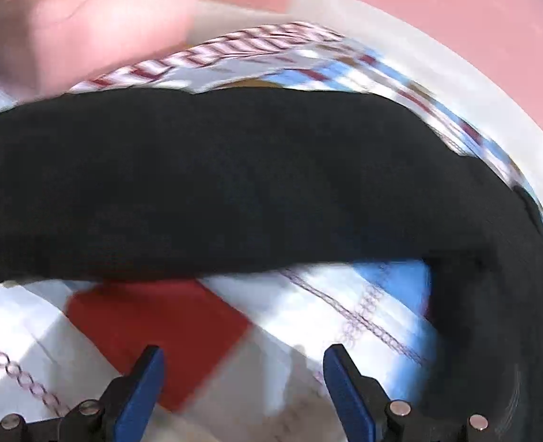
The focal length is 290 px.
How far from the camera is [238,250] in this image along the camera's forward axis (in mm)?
134

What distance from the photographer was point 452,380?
0.12m

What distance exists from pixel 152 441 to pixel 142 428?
2.5cm

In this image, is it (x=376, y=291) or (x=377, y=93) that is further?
(x=377, y=93)

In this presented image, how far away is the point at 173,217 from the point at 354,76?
44.7 cm

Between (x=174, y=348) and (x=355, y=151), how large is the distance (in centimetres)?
14.0

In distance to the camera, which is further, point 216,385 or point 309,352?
point 309,352

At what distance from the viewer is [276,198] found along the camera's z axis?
0.470ft

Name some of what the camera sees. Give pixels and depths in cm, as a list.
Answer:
- bedspread (151, 306): 11.8 cm

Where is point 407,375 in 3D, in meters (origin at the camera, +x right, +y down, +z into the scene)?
(0.082, 0.085, 0.139)

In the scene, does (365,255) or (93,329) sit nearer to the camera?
(93,329)

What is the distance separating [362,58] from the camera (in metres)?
0.55

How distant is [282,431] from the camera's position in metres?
0.10

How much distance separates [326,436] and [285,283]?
0.08m

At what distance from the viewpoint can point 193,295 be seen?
13.0 cm

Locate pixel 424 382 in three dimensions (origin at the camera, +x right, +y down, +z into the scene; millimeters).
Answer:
(91, 87, 132)

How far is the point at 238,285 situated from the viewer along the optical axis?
14.3 centimetres

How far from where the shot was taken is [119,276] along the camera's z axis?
4.47 inches
